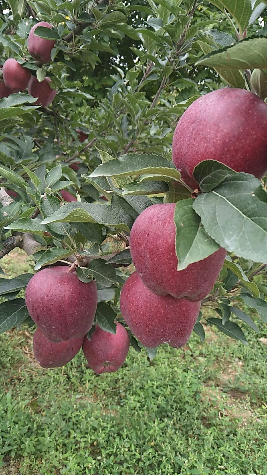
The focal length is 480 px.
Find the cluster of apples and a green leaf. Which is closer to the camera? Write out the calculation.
Cluster of apples: at (71, 322), depth ~ 54.5 cm
Green leaf: at (92, 215), depth ~ 44.1 cm
Compare the depths: 44.1 < 54.5
Answer: green leaf
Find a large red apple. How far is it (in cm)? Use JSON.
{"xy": [165, 257], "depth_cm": 38.3}
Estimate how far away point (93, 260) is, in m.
0.535
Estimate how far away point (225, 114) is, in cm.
34.8
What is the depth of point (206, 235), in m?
0.334
